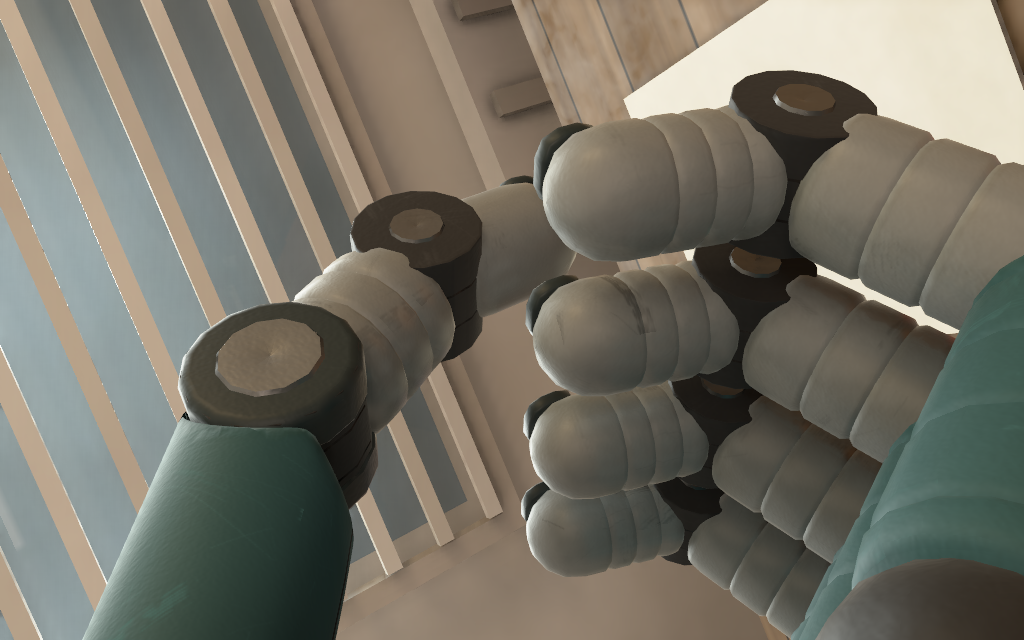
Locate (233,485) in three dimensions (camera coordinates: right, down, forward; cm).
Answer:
(-3.0, 1.8, 8.6)

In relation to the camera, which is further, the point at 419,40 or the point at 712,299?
the point at 419,40

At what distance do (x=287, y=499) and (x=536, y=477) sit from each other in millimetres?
1372

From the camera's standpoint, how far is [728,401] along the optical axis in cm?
11.8

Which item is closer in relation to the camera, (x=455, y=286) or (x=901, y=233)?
(x=901, y=233)

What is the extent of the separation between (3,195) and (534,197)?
1.107 m

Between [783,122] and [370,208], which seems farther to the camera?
[370,208]

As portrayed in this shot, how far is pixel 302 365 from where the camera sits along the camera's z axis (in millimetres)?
100

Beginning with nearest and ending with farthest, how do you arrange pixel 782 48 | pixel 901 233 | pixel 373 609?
pixel 901 233, pixel 782 48, pixel 373 609

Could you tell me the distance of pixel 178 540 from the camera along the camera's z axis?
8.1 cm

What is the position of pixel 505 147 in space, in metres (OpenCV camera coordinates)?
(-0.010, -0.277, 1.285)

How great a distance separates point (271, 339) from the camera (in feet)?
0.338

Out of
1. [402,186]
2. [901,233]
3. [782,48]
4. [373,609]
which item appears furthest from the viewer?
[402,186]

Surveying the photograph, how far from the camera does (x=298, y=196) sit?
3.843ft

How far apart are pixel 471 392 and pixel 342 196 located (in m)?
0.397

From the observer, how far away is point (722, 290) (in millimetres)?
101

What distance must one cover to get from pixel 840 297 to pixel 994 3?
0.364 m

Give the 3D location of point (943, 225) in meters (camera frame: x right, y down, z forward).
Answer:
(0.042, -0.009, 0.078)

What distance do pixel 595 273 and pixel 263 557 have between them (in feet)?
4.811

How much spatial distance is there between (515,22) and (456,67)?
0.136m

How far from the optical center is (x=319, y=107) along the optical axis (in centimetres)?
120.0

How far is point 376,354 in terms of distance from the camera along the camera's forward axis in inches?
4.25

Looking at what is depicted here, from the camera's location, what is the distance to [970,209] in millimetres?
77
